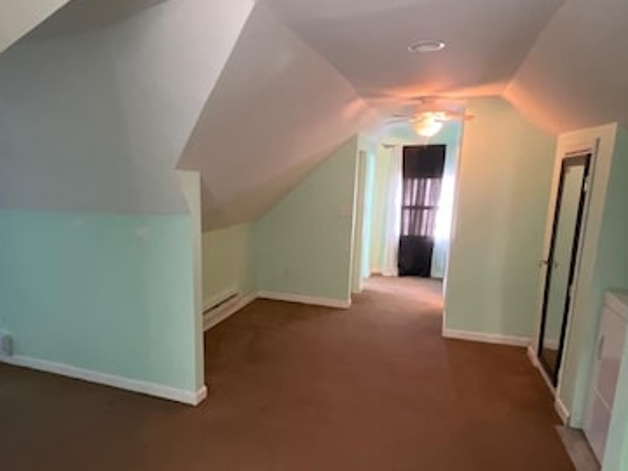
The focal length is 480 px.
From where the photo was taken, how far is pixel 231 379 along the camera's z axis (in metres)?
3.61

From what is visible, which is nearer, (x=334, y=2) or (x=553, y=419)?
(x=334, y=2)

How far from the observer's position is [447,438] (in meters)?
3.02

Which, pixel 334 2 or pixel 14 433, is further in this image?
pixel 14 433

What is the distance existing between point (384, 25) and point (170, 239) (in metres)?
1.73

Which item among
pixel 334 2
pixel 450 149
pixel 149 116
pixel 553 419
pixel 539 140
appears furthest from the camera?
pixel 450 149

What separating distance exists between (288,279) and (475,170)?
2.45 metres

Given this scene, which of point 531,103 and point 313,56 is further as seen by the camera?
point 531,103

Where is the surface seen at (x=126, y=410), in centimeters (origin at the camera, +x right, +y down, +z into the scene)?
(-127, 119, 300)

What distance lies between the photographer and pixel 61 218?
327 centimetres

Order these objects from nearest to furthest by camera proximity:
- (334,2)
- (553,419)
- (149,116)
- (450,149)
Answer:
(334,2) → (149,116) → (553,419) → (450,149)

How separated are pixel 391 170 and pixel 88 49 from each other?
611 cm

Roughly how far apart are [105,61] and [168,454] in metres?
2.11

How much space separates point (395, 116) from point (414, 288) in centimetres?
269

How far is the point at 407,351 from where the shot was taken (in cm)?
447

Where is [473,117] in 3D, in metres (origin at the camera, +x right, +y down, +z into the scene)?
(1.31, -0.99, 4.58)

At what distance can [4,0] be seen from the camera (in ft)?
3.66

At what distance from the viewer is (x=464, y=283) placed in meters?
4.85

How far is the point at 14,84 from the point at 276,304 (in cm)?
403

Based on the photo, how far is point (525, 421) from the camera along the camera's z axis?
332cm

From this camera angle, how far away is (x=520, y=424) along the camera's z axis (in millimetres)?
3271

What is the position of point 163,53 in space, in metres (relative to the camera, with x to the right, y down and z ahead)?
(-0.69, -0.81, 2.15)

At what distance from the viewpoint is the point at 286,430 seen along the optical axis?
2.96 metres
